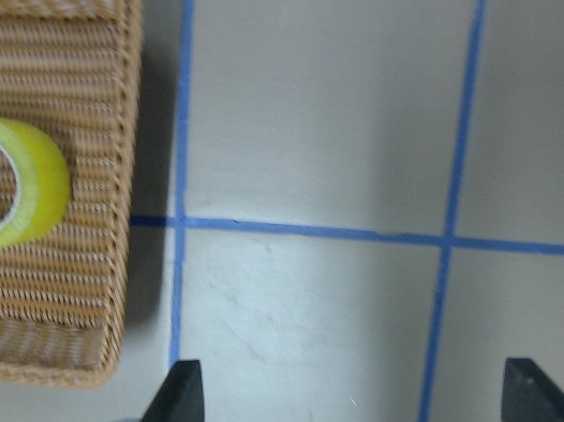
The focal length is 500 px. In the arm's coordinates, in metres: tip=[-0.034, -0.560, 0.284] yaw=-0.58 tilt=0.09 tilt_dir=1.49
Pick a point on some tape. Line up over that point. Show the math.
Tape: at (33, 155)
Spot straight below the gripper: (350, 250)
Offset right in the image ~ -0.250 m
Offset up in the image ~ 0.086 m
Image right, in the arm's axes = (cos(yaw), sin(yaw)) = (cos(-0.58), sin(-0.58)) = (0.836, -0.548)
Image up, in the arm's axes = (-sin(yaw), cos(yaw)) = (0.548, 0.836)
Move = offset right * image right + offset up * image up = -0.250 * (0.836, -0.548) + 0.086 * (0.548, 0.836) = (-0.162, 0.209) m
Target = tip + move = (-0.034, -0.560) + (-0.162, 0.209) = (-0.196, -0.351) m
Distance to move = sqrt((-0.162)**2 + 0.209**2) = 0.264 m
Lined up before the move (within 0.02 m)? 0.264 >= 0.02, so no
